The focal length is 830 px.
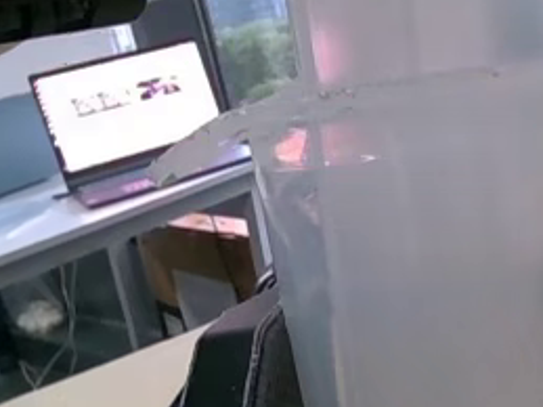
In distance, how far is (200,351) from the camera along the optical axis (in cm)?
8.0

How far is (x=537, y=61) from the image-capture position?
74mm

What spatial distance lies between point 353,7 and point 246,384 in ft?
0.12

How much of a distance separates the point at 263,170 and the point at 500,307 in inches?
1.02

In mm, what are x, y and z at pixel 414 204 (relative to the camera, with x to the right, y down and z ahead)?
(13, 0, 73)

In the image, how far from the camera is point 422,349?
75 mm

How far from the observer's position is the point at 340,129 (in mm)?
75

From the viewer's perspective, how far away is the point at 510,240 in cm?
7.3

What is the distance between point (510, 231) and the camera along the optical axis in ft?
0.24

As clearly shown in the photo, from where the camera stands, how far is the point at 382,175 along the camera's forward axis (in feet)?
0.24

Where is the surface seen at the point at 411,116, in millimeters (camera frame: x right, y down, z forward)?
(13, -8, 73)

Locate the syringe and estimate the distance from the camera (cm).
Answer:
(432, 246), 7.4 cm

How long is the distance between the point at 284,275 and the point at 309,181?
0.033ft

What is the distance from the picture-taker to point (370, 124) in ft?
0.24

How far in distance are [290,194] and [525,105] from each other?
0.91 inches
